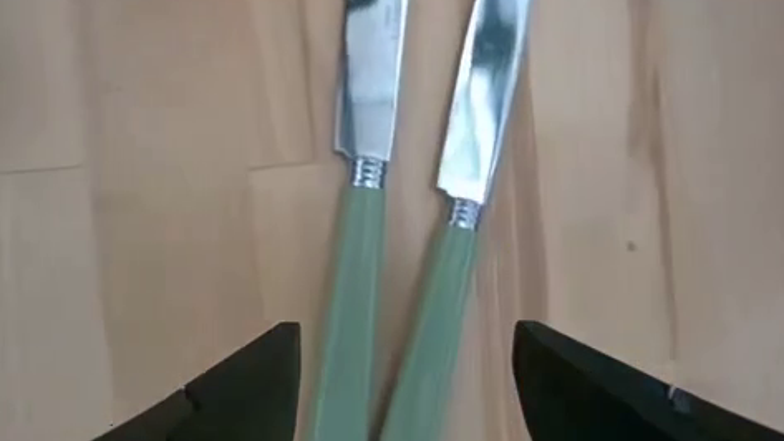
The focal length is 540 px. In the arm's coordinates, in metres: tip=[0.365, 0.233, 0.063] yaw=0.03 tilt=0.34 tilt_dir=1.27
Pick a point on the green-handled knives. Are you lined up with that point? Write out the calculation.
Green-handled knives: at (425, 363)
Spot straight below the gripper: (373, 304)
Error right in the picture: about 0.015 m
Error up in the picture: about -0.017 m
Picture right, in the arm's axes = (cos(yaw), sin(yaw)) = (cos(0.03), sin(0.03)) = (1.000, 0.030)
Picture up, in the arm's axes = (-sin(yaw), cos(yaw)) = (-0.030, 1.000)
Move = error right * picture right + error up * picture up = 0.015 * (1.000, 0.030) + (-0.017) * (-0.030, 1.000) = (0.016, -0.017) m
New position = tip + move = (0.365, 0.233) + (0.016, -0.017) = (0.381, 0.216) m
Distance to move = sqrt(0.016^2 + (-0.017)^2) = 0.023 m
Lined up (within 0.02 m)? 0.023 >= 0.02, so no
